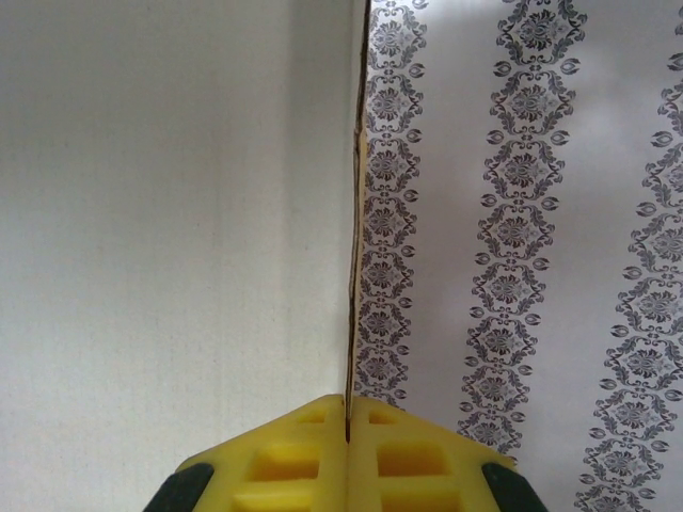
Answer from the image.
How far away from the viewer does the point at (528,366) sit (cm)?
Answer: 44.4 cm
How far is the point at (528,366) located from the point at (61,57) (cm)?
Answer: 46.1 cm
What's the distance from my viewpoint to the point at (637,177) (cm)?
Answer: 36.6 cm
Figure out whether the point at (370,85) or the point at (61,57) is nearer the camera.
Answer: The point at (61,57)
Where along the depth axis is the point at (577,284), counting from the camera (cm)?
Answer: 40.6 cm
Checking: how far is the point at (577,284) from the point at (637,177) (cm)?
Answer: 10.9 cm
